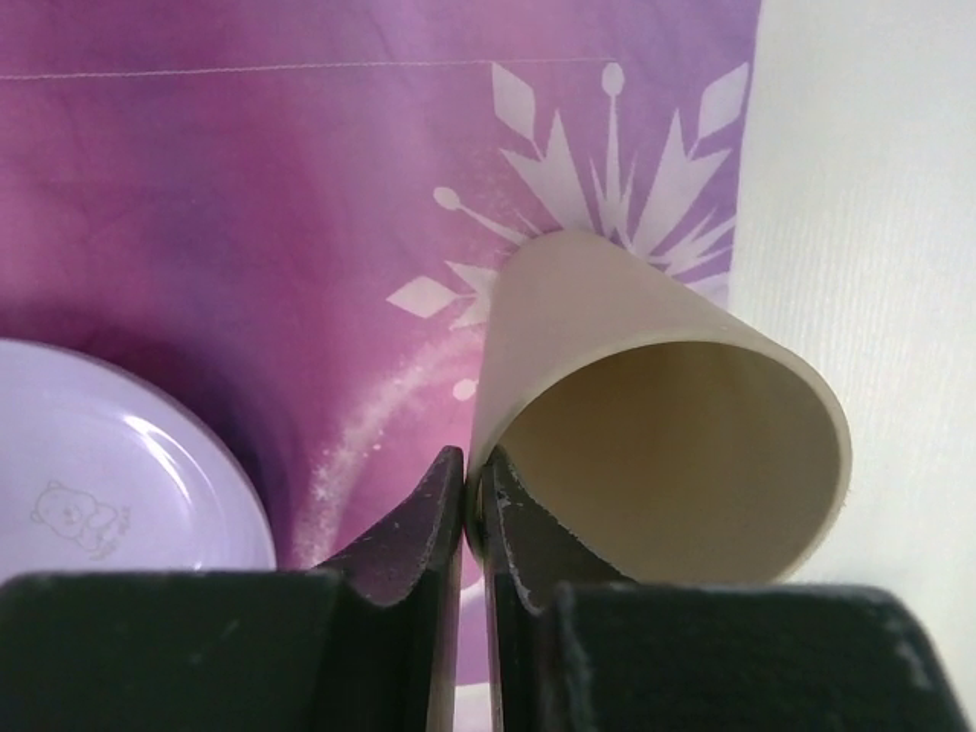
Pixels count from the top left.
Question: Tell me whether the jaws would still fall short of the plate located at (116,481) once pushed 5 in along their axis. (yes/no)
Answer: no

Question: Say whether the plate located at (116,481) is left of the gripper. (yes/no)
Answer: yes

